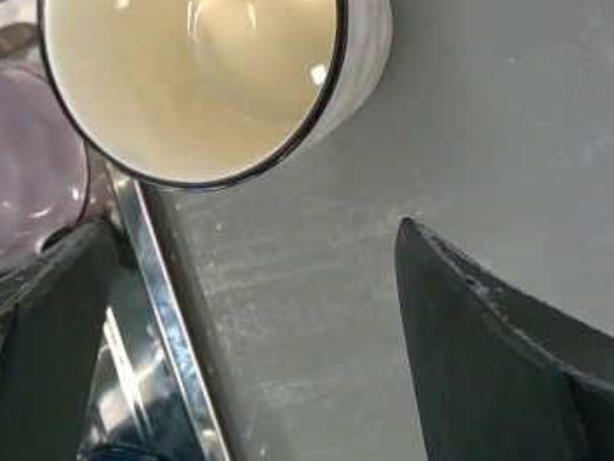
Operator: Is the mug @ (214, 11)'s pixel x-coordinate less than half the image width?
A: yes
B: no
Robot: A
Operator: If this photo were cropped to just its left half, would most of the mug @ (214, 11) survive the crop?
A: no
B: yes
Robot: B
